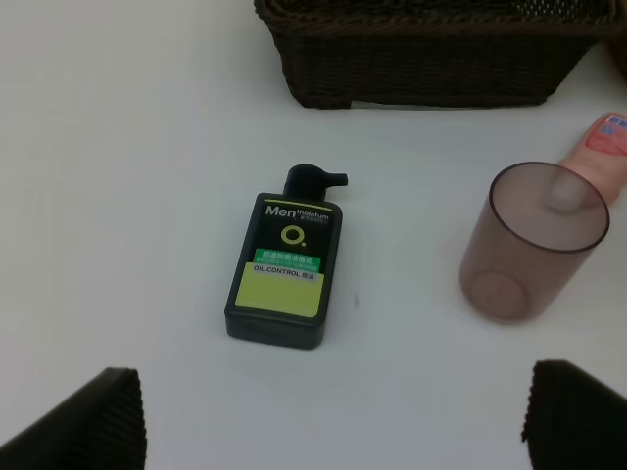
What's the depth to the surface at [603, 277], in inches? 17.3 inches.
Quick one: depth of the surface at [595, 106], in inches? 21.7 inches.
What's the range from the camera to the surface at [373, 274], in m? 0.430 meters.
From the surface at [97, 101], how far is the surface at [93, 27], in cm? 10.4 centimeters.
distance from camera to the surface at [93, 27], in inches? 22.6 inches.
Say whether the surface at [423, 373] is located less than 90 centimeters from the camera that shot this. Yes.
